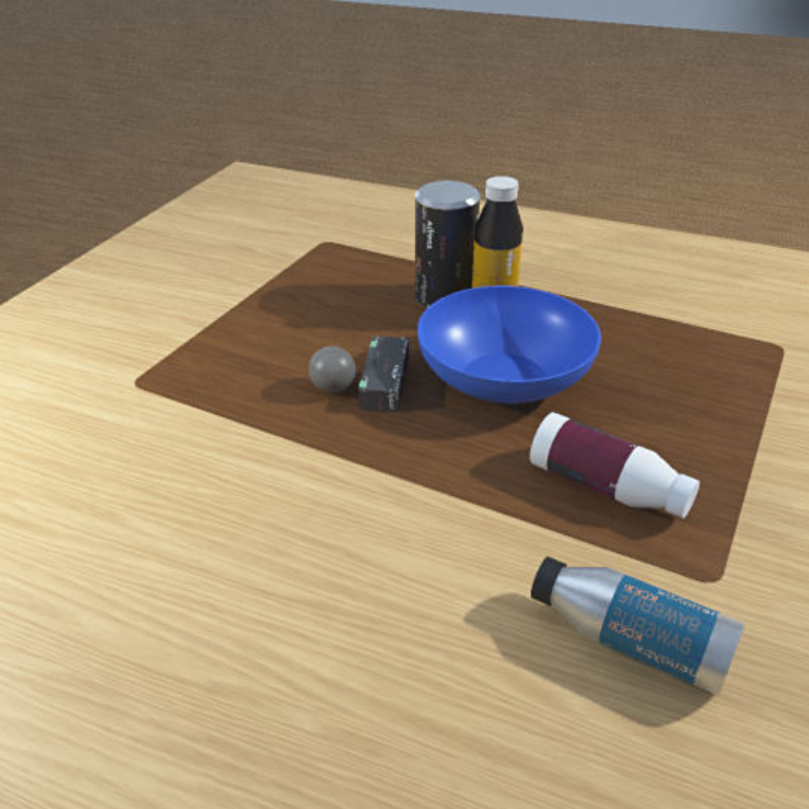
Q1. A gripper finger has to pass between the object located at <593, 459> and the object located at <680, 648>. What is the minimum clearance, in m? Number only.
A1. 0.085

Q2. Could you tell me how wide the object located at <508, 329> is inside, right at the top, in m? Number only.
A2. 0.160

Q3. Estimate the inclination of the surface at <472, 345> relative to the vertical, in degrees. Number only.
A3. 56

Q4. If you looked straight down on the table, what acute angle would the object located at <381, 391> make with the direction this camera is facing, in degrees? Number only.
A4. 7

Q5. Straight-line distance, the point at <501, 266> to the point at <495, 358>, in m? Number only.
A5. 0.091

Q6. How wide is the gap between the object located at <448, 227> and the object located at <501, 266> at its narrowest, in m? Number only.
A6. 0.006

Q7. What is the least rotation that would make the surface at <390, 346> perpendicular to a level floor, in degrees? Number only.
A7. 90

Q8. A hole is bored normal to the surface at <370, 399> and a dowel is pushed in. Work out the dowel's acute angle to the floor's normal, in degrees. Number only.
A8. 90

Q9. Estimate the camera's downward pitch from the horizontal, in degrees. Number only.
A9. 37

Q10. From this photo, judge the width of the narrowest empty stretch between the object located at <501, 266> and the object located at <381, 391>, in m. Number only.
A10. 0.096

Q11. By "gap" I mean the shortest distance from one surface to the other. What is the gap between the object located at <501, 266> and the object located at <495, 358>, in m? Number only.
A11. 0.009

